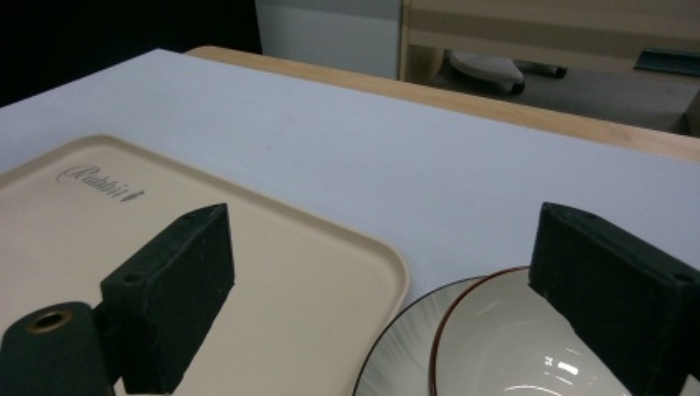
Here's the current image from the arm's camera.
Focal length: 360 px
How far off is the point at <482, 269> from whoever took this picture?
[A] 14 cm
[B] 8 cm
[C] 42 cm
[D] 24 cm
D
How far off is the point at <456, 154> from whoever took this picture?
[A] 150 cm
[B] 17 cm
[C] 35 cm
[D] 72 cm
C
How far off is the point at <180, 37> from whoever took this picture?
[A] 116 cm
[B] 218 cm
A
